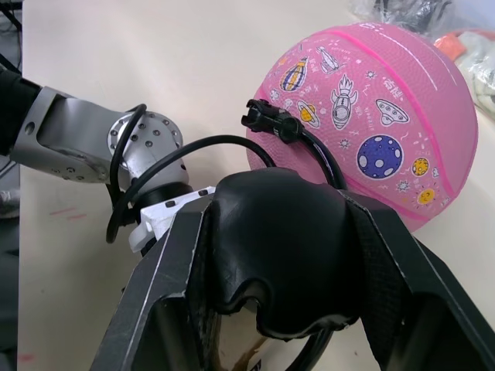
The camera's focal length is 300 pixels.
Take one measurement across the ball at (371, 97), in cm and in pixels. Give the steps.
True size: about 15.9 cm
Edges: (308, 37), (463, 184)
Apparent size = sqrt((463 - 308)^2 + (184 - 37)^2) = 214 px
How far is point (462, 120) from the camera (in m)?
0.20
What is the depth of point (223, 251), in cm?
7.0
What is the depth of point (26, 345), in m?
0.21
